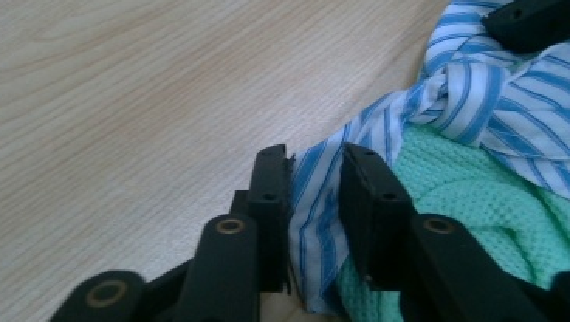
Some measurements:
depth of pixel (x=485, y=3)	115 millimeters
depth of the knot seen at (x=448, y=98)	95 millimeters
depth of pixel (x=37, y=48)	120 millimeters
depth of pixel (x=233, y=19)	130 millimeters
depth of pixel (x=553, y=76)	111 millimeters
depth of pixel (x=449, y=110)	95 millimeters
Distance (the knot seen at (x=448, y=98), pixel (x=233, y=19))	84 millimeters
